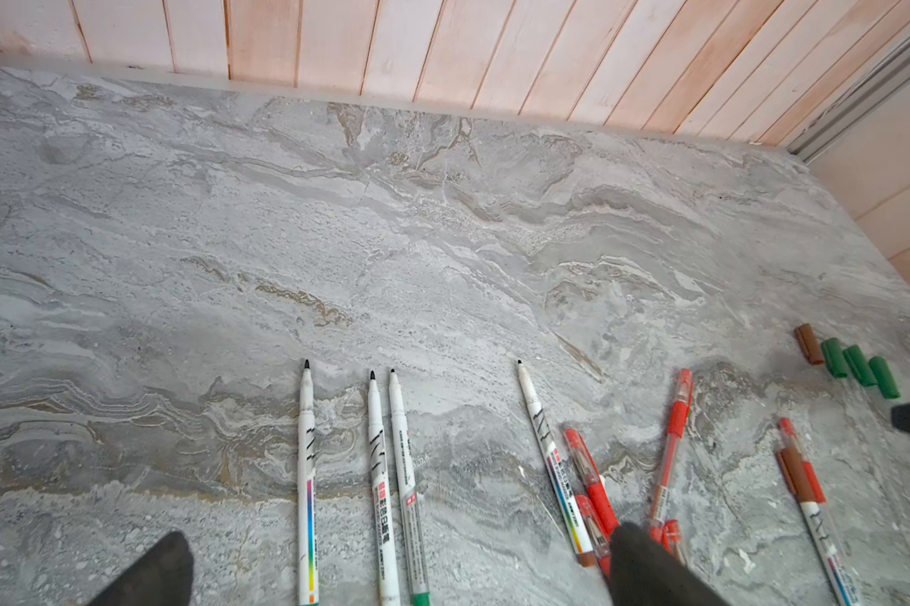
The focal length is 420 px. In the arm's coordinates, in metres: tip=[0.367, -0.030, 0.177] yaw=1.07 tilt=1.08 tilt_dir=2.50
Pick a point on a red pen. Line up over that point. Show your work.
Red pen: at (678, 417)
Going straight down, the gripper lands at: (324, 583)
Offset right in the picture: about 0.267 m
Offset up in the picture: about 0.107 m
Picture right, in the arm's axes = (cos(yaw), sin(yaw)) = (cos(1.07), sin(1.07)) = (0.480, 0.877)
Picture up, in the arm's axes = (-sin(yaw), cos(yaw)) = (-0.877, 0.480)
Move = offset right * picture right + offset up * picture up = 0.267 * (0.480, 0.877) + 0.107 * (-0.877, 0.480) = (0.034, 0.286) m
Goal = tip + move = (0.367, -0.030) + (0.034, 0.286) = (0.401, 0.256) m
Distance to move = sqrt(0.034^2 + 0.286^2) = 0.288 m
Lined up to begin with (within 0.02 m)? 0.288 >= 0.02, so no
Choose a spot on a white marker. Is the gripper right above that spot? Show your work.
White marker: at (557, 470)
Going straight down, the gripper lands at: (324, 583)
Offset right in the picture: about 0.149 m
Offset up in the picture: about 0.062 m
Picture right, in the arm's axes = (cos(yaw), sin(yaw)) = (cos(1.07), sin(1.07)) = (0.480, 0.877)
Picture up, in the arm's axes = (-sin(yaw), cos(yaw)) = (-0.877, 0.480)
Move = offset right * picture right + offset up * picture up = 0.149 * (0.480, 0.877) + 0.062 * (-0.877, 0.480) = (0.017, 0.160) m
Goal = tip + move = (0.367, -0.030) + (0.017, 0.160) = (0.384, 0.130) m
Distance to move = sqrt(0.017^2 + 0.160^2) = 0.161 m
Lined up (within 0.02 m)? 0.161 >= 0.02, so no
